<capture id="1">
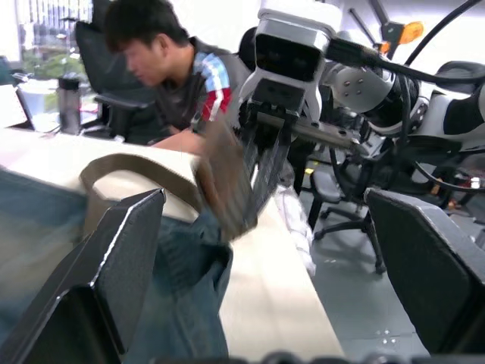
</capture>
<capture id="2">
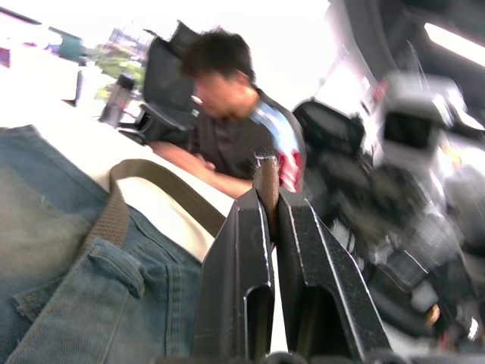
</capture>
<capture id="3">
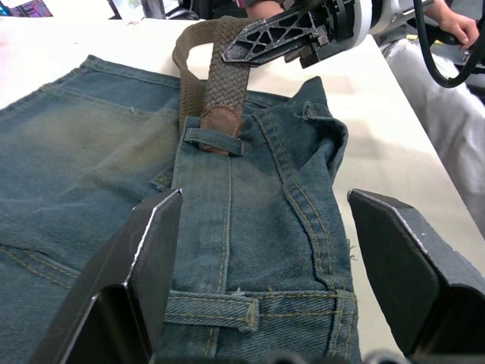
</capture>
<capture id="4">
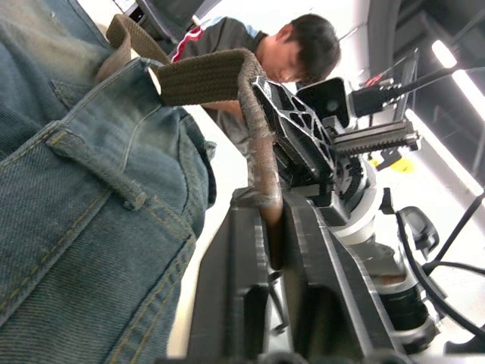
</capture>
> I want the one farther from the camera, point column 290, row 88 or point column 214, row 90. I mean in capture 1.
point column 214, row 90
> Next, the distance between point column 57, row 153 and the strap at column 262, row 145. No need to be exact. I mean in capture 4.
12cm
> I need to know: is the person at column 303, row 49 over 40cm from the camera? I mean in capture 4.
yes
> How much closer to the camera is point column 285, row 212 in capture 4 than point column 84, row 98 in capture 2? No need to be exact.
90cm
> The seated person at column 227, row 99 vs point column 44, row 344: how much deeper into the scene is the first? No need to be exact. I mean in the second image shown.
73cm
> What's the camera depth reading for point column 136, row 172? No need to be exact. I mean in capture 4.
20cm
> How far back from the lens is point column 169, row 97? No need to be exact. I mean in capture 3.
32cm
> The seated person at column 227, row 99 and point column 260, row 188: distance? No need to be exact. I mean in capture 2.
83cm
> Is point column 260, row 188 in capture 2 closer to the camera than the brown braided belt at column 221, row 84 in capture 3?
yes
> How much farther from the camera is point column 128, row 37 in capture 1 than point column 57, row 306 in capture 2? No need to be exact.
67cm
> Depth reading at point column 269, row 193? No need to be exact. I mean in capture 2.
9cm
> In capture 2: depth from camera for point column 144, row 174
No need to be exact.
44cm
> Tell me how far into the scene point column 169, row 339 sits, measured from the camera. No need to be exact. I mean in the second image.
20cm
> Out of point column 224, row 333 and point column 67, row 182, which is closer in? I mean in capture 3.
point column 224, row 333
